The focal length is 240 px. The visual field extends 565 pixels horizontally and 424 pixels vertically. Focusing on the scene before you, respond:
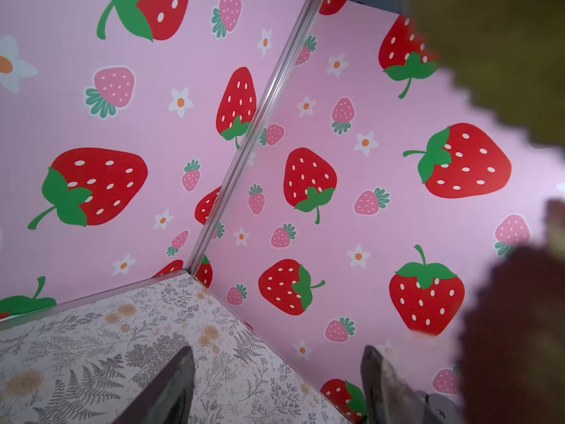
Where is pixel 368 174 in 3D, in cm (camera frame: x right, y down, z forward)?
(24.0, -9.5, 67.0)

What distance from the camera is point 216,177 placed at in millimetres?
759

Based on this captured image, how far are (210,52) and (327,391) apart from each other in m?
0.91

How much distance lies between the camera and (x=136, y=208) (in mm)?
556

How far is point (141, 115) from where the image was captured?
0.47 m

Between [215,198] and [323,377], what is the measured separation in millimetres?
631

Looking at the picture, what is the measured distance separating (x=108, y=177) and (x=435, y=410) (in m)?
0.90

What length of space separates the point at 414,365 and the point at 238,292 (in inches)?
21.85

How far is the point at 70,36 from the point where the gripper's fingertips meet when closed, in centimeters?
46.3

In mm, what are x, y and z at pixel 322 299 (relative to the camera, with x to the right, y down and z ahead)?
(120, 250, 712)

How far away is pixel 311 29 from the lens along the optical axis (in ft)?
2.39

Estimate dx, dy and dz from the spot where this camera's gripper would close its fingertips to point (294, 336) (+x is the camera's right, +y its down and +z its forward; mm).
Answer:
(38, 317, 649)

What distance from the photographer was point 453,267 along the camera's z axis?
1.965ft

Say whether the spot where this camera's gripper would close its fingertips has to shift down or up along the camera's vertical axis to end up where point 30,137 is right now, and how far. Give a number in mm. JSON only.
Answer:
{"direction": "up", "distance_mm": 153}

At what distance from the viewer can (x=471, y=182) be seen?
1.928ft

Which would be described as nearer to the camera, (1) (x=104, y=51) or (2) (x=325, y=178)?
(1) (x=104, y=51)

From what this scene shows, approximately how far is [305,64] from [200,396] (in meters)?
0.85

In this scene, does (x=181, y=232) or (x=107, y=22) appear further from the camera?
(x=181, y=232)

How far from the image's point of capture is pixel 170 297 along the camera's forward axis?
676mm

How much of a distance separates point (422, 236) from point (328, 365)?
0.44 meters

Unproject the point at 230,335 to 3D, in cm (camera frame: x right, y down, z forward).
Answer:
(-14.8, 33.1, 66.5)

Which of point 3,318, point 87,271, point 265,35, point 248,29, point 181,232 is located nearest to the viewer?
point 3,318

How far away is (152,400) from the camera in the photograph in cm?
6.1

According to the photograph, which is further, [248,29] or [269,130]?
[269,130]

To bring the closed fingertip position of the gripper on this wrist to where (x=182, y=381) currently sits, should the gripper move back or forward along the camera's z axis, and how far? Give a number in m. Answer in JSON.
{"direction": "back", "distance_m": 0.021}

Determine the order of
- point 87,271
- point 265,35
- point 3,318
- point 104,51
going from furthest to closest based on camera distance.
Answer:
point 265,35, point 87,271, point 3,318, point 104,51

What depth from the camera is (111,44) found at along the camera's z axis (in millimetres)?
374
